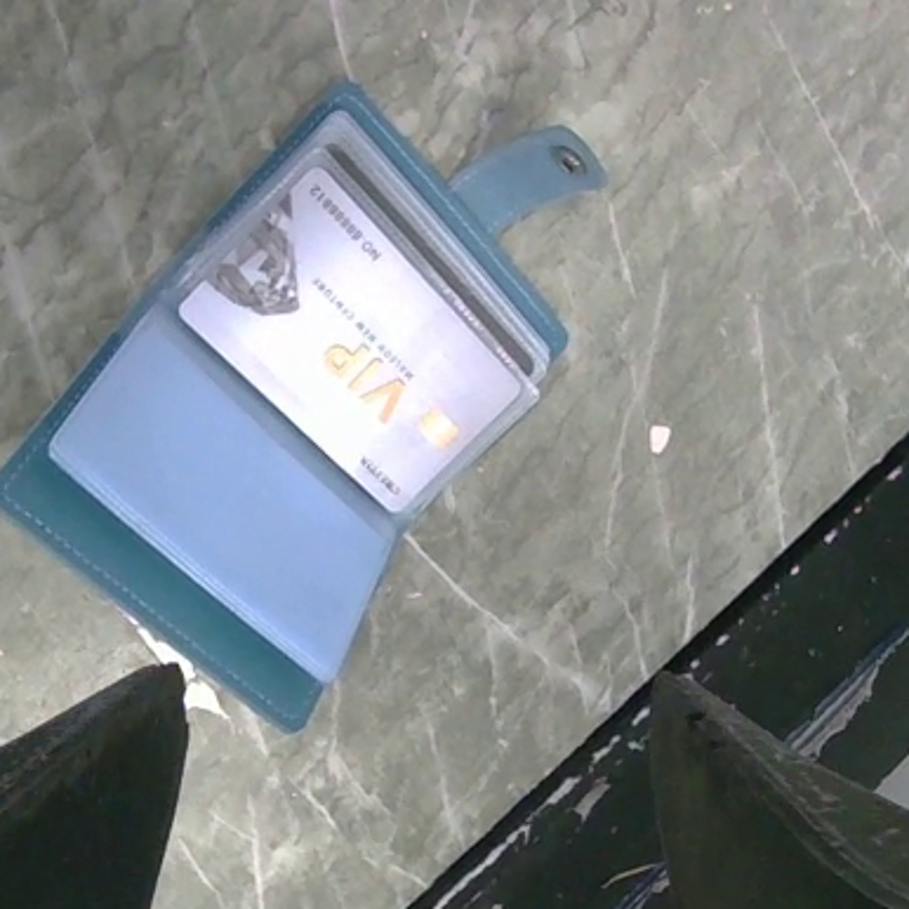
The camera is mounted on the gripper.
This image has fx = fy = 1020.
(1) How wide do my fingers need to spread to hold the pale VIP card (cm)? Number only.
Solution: 5.3
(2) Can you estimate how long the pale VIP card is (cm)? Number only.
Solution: 8.5
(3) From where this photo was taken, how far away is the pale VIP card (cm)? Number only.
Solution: 27.6
